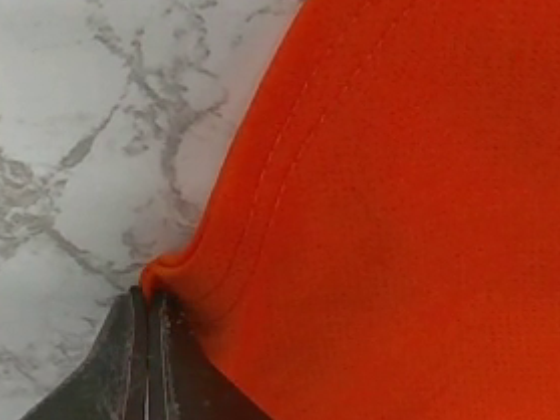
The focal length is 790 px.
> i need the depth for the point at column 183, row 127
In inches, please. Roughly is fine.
The point at column 183, row 127 sits about 5 inches away.
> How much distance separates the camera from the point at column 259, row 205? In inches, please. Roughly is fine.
It's 6 inches away.
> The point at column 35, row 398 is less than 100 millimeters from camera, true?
Nope
